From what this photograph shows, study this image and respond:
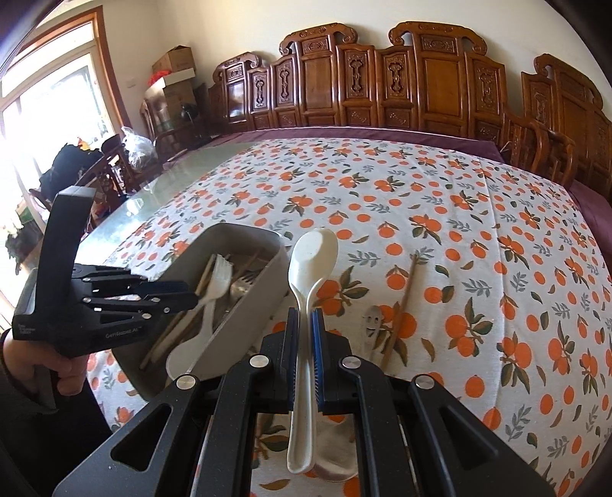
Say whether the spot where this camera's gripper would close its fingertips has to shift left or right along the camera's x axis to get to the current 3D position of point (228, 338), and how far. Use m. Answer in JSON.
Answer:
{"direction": "left", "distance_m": 0.063}

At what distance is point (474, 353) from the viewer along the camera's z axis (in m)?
0.160

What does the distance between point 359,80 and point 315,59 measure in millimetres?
312

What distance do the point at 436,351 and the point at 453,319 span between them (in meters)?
0.040

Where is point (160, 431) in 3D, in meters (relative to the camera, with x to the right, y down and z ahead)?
(-0.044, 0.053, 0.047)

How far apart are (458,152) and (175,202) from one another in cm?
73.1

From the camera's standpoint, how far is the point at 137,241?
0.424m

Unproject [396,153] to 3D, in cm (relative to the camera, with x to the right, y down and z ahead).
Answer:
(21.8, -24.9, 49.1)

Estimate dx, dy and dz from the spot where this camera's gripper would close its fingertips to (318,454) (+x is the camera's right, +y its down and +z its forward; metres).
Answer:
(0.010, 0.112, 0.002)

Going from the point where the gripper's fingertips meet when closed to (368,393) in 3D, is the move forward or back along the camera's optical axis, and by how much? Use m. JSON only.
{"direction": "back", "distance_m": 0.067}

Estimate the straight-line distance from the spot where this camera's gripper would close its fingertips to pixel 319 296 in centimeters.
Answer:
11.6

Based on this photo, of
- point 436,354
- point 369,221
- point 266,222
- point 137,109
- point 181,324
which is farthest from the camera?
point 137,109

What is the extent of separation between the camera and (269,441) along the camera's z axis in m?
0.145

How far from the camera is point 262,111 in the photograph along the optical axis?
4.585ft

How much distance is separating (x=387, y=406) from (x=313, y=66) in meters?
1.545

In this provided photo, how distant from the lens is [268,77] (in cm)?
123.1

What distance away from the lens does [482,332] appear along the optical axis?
171 mm

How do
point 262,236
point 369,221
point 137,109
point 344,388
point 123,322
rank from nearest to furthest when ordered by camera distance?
point 344,388 → point 123,322 → point 262,236 → point 369,221 → point 137,109

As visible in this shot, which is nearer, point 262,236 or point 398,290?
point 398,290

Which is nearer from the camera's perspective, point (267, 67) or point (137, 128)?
point (267, 67)

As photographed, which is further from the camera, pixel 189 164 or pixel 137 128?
pixel 137 128

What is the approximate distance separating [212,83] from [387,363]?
2.202m

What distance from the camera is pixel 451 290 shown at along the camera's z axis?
0.212 meters

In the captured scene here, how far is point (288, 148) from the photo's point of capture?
2.071 feet

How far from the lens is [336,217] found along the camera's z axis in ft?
1.112

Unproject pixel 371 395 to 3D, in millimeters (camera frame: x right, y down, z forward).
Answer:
(21, 42, 61)

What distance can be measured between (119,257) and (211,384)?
1.627ft
